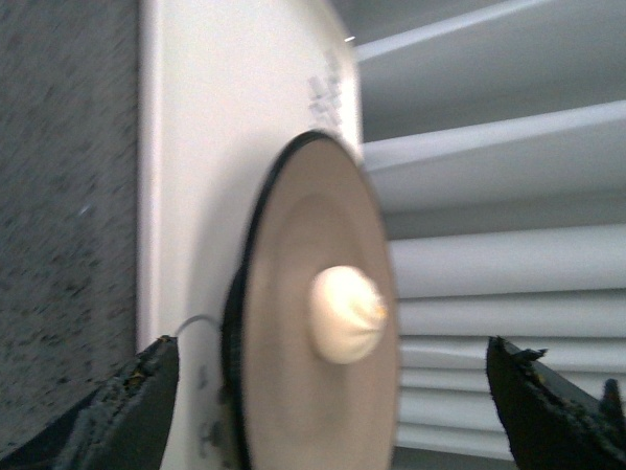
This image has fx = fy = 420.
lateral gap from the gripper to the tray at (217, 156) (inches; positive means right) = -1.9
the bun horizontal offset from tool tip (inches; positive means right) = 0.9
approach-axis distance from the gripper tips to the bun (inches) = 4.3
